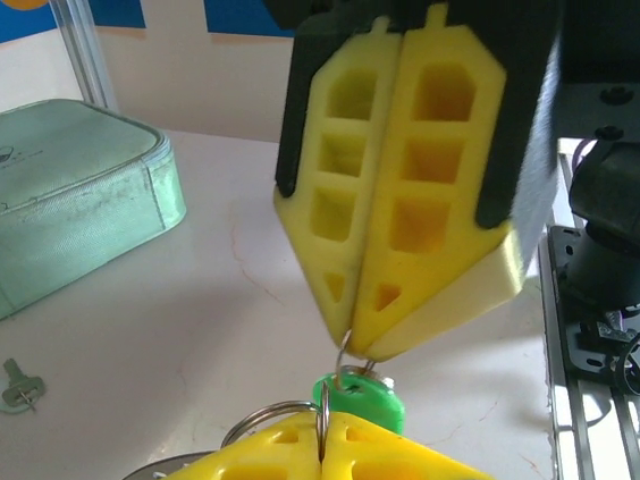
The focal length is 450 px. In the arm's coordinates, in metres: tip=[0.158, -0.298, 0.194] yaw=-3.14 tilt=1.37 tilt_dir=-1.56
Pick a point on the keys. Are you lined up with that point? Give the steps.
Keys: pixel (363, 400)
Spot straight below the gripper: below the picture
Gap right in the picture: about 0.009 m
Gap up in the picture: about 0.007 m
Picture right, in the arm's axes = (cos(yaw), sin(yaw)) = (cos(-3.14), sin(-3.14)) = (-1.000, -0.002)
Picture up, in the arm's axes = (-sin(yaw), cos(yaw)) = (0.002, -1.000)
Move = gap right * picture right + gap up * picture up = 0.009 * (-1.000, -0.002) + 0.007 * (0.002, -1.000) = (-0.009, -0.007) m
Target = tip + move = (0.158, -0.298) + (-0.009, -0.007) = (0.149, -0.305) m
Distance to move = sqrt((-0.009)^2 + (-0.007)^2) = 0.011 m
Lined up (within 0.02 m)? 0.011 < 0.02, so yes
